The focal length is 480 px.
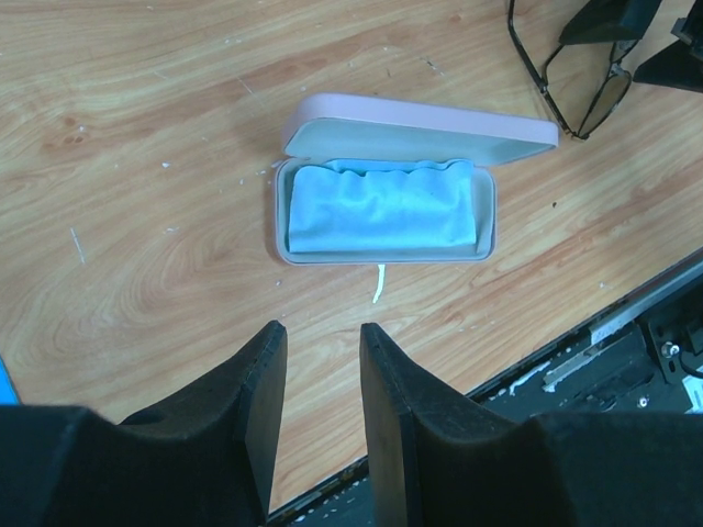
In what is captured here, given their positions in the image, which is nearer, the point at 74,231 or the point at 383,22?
the point at 74,231

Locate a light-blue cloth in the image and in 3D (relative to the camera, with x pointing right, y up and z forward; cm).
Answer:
[381,206], at (2.0, 3.9, 32.9)

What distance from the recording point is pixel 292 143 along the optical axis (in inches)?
10.66

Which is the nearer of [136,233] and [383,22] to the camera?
[136,233]

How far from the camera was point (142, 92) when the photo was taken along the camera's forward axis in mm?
282

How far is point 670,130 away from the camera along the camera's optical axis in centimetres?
43.3

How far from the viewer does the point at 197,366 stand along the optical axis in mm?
296

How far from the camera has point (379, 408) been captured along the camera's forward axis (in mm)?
96

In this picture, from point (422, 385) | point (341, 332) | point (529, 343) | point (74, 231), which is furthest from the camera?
point (529, 343)

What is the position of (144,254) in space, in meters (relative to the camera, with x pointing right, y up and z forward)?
(-0.128, 0.006, 0.284)

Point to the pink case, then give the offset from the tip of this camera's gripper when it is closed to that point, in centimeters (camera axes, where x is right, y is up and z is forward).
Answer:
(415, 125), offset (4.3, 9.2, 10.1)

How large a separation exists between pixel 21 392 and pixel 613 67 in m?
0.490

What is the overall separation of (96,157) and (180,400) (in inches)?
9.64

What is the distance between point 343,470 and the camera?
0.335m

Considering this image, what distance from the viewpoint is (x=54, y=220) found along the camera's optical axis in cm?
26.6

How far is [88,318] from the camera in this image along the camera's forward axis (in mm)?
273

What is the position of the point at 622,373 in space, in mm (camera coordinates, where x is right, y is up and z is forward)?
(232, -95, 418)

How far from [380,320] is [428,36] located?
209 millimetres

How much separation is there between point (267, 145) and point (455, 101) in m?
0.147
